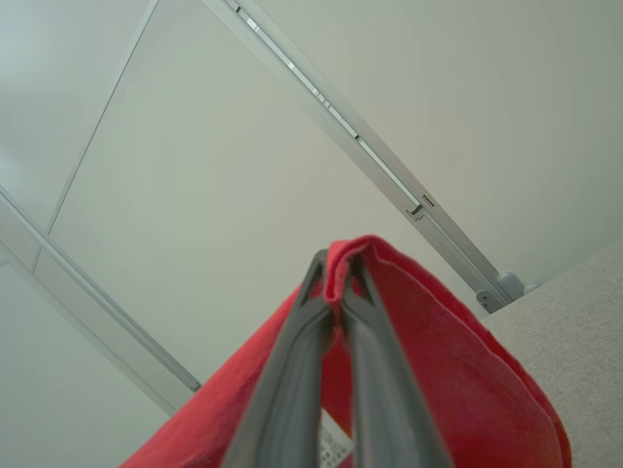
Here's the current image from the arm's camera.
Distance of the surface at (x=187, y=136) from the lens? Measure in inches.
33.1 in
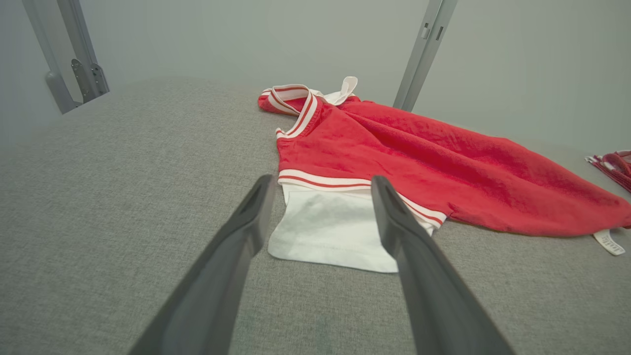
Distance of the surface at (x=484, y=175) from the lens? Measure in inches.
10.3 in
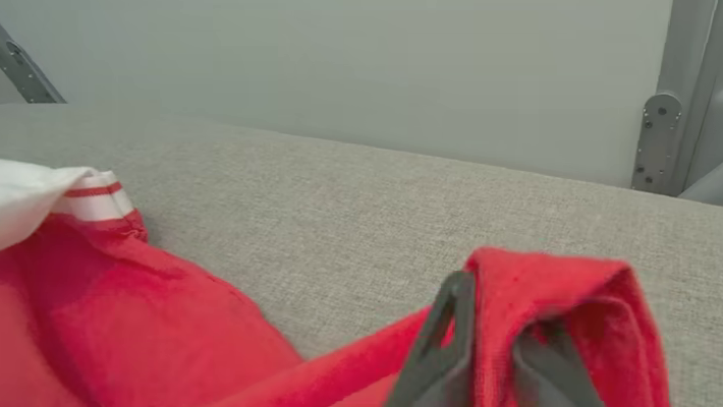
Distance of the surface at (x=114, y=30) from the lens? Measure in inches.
30.8 in
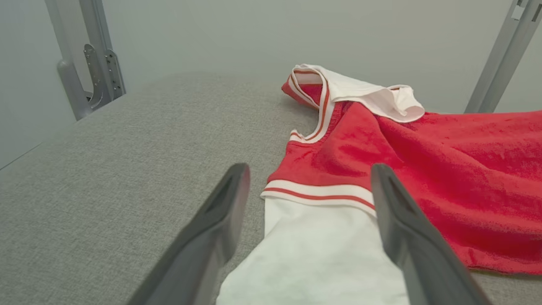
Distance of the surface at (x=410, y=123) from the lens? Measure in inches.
12.2 in
